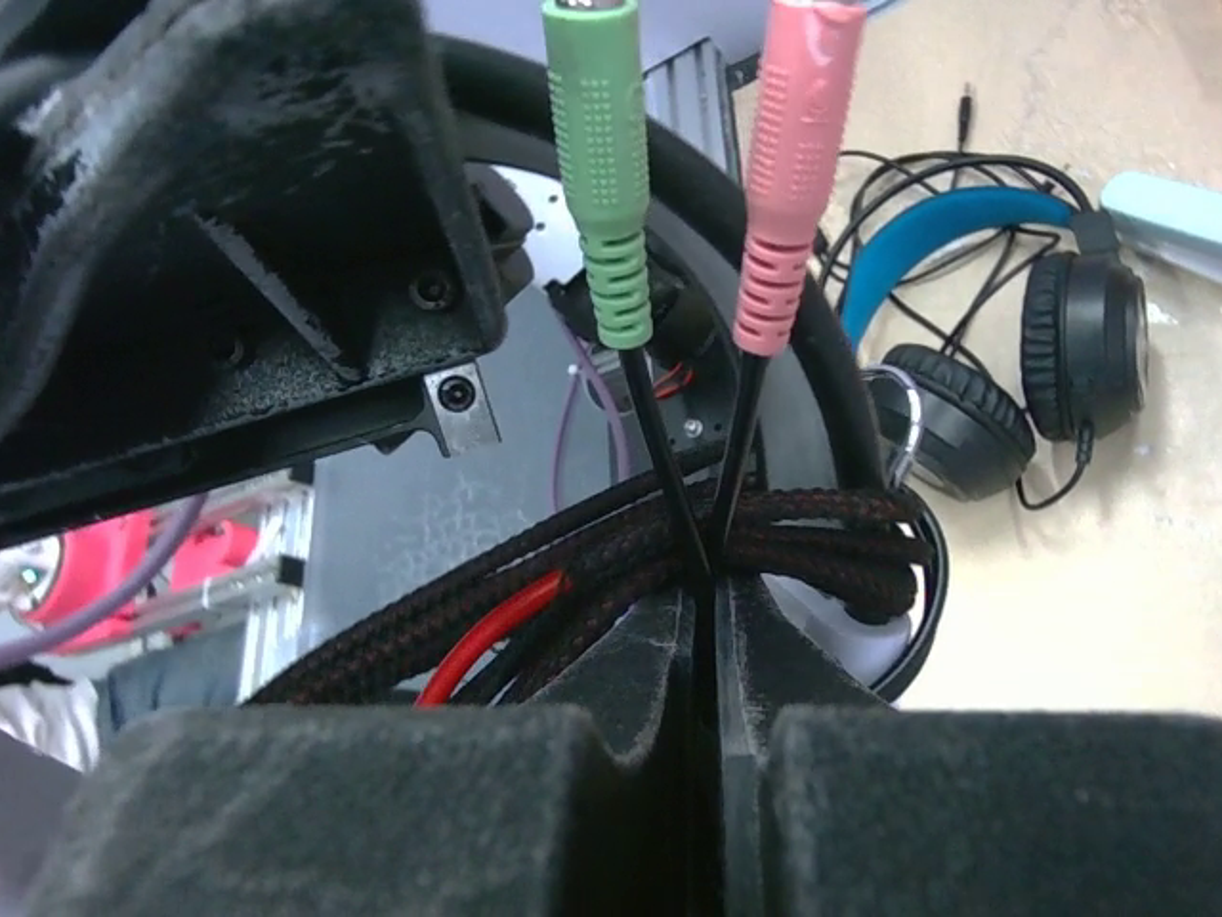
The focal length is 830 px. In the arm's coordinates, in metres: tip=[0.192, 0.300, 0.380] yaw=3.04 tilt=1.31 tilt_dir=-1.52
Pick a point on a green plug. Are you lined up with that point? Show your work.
Green plug: pixel (594, 56)
Spot straight below the gripper: (1053, 716)
Offset right in the picture ≈ 0.033 m (measured in the arm's xy plane; from this camera angle, the point appears left of the landing spot)
Offset up in the picture ≈ 0.028 m
Picture right, in the arm's axes = (cos(yaw), sin(yaw)) = (cos(3.04), sin(3.04)) = (-0.995, 0.101)
Picture up, in the arm's axes = (-sin(yaw), cos(yaw)) = (-0.101, -0.995)
Move = offset right × picture right + offset up × picture up = 0.033 × (-0.995, 0.101) + 0.028 × (-0.101, -0.995) = (-0.036, -0.025) m
Target = tip + move = (0.192, 0.300) + (-0.036, -0.025) = (0.156, 0.275) m
Distance to move = √((-0.036)² + (-0.025)²) = 0.044 m
Lined up (within 0.02 m)? 0.044 ≥ 0.02, so no
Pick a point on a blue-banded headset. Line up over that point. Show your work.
Blue-banded headset: pixel (1083, 323)
Spot straight below the gripper: (1053, 716)
Offset right in the picture ≈ 0.054 m
Offset up in the picture ≈ 0.175 m
Picture right, in the arm's axes = (cos(yaw), sin(yaw)) = (cos(3.04), sin(3.04)) = (-0.995, 0.101)
Picture up, in the arm's axes = (-sin(yaw), cos(yaw)) = (-0.101, -0.995)
Move = offset right × picture right + offset up × picture up = 0.054 × (-0.995, 0.101) + 0.175 × (-0.101, -0.995) = (-0.071, -0.169) m
Target = tip + move = (0.192, 0.300) + (-0.071, -0.169) = (0.121, 0.131) m
Distance to move = √((-0.071)² + (-0.169)²) = 0.183 m
Lined up before the move (within 0.02 m)? 0.183 ≥ 0.02, so no
